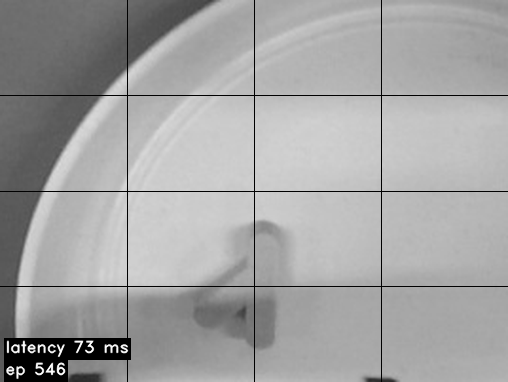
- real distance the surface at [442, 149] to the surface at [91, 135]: 9.0 cm
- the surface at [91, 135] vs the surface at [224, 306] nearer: The surface at [91, 135]
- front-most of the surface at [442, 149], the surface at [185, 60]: The surface at [185, 60]
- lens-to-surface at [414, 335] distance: 21.4 cm
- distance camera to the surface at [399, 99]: 18.5 cm
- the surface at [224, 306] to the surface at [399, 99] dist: 7.2 cm
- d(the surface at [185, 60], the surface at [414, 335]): 10.6 cm
